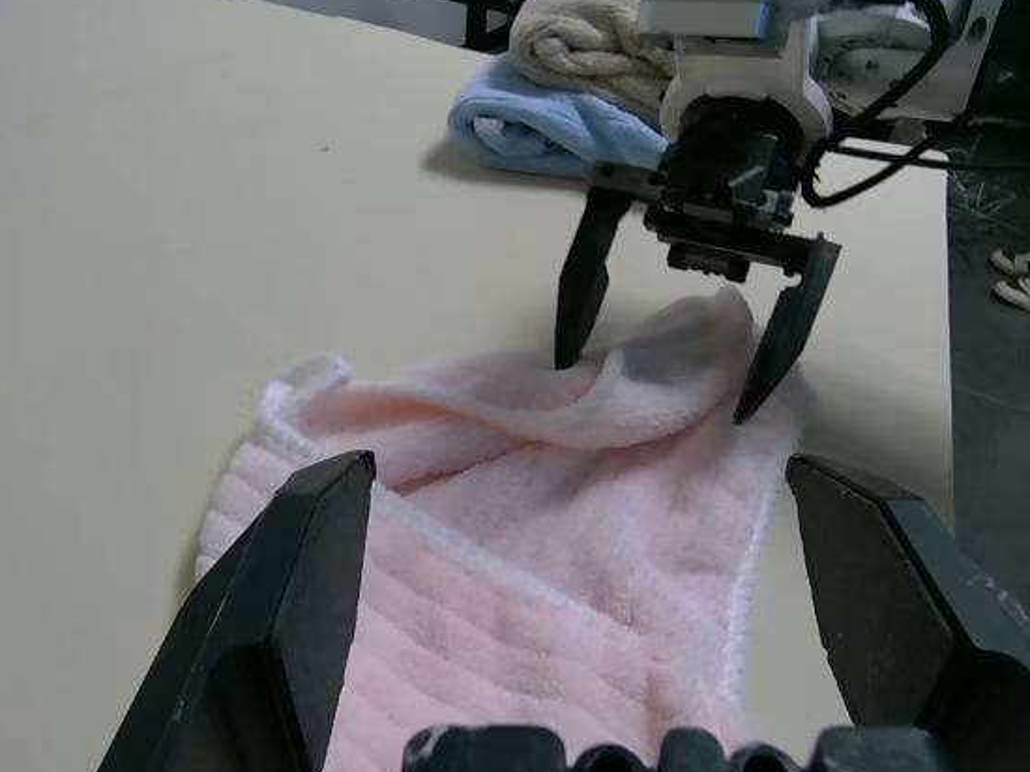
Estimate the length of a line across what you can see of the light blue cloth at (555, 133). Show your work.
Actual span: about 5.8 cm
Endpoints: (537, 173), (575, 92)
Apparent span = sqrt((575 - 537)^2 + (173 - 92)^2) = 89 px
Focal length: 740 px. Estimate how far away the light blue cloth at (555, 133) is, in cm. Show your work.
Depth = focal length * actual span / apparent span = 740 * 5.8 / 89 = 48.2 cm
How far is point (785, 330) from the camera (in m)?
0.29
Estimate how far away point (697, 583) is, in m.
0.26
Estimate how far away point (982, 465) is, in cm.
147.1
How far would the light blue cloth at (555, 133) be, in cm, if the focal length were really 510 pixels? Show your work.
Depth = focal length * actual span / apparent span = 510 * 5.8 / 89 = 33.2 cm
